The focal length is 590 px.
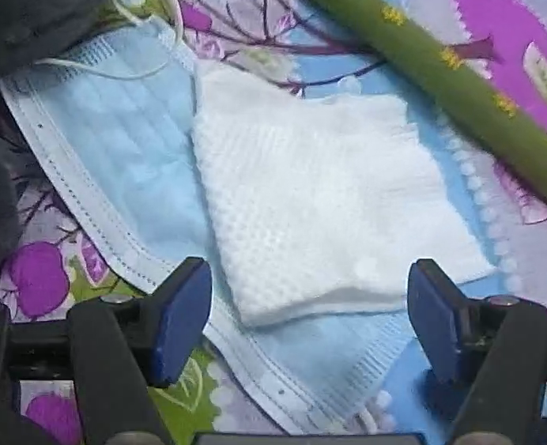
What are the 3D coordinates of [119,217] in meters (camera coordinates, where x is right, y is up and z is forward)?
(-0.057, 0.001, 0.214)

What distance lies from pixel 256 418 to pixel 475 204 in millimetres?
151

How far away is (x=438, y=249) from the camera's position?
252 mm

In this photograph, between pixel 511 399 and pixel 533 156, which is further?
pixel 533 156

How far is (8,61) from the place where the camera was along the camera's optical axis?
0.189 meters

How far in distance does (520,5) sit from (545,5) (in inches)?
1.27

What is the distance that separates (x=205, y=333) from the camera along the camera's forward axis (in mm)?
200

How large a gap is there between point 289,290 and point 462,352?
0.112 meters

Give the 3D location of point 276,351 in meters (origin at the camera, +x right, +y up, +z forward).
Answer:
(0.001, -0.046, 0.206)

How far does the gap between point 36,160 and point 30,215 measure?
0.068ft

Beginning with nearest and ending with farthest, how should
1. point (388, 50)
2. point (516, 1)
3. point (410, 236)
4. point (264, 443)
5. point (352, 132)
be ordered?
point (264, 443) < point (410, 236) < point (352, 132) < point (388, 50) < point (516, 1)

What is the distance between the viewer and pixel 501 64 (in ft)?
1.115

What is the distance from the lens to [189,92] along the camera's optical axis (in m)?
0.250

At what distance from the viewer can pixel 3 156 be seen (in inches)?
8.00

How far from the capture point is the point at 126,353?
0.276 feet

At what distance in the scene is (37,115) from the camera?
8.08 inches

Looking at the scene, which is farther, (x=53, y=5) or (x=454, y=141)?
(x=454, y=141)

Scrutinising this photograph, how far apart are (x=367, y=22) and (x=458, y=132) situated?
0.078 m

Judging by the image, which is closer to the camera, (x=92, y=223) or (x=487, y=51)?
(x=92, y=223)

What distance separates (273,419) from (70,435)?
0.223ft

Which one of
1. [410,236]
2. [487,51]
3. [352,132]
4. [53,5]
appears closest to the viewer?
[53,5]

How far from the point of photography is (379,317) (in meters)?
0.225

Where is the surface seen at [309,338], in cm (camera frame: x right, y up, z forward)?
(1.3, -4.2, 21.2)
